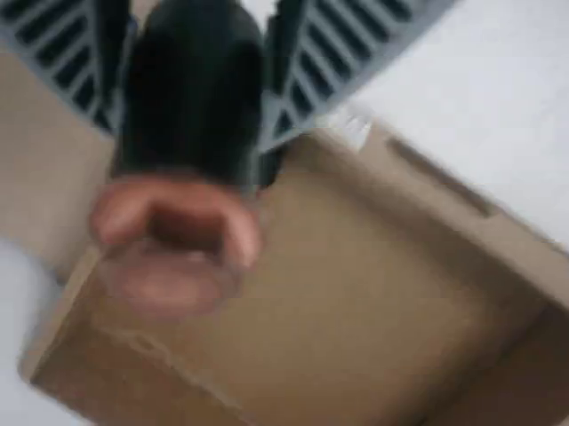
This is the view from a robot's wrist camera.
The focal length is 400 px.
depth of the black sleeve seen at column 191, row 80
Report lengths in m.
0.083 meters

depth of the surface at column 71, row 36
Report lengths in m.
0.078 meters

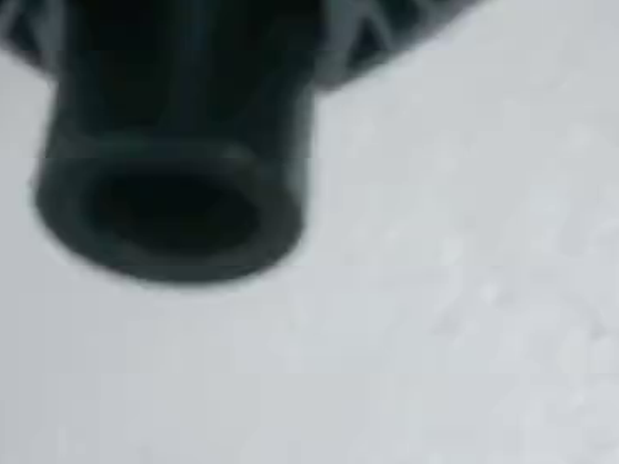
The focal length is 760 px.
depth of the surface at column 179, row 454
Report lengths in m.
0.258 meters

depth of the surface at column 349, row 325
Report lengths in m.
0.247 meters

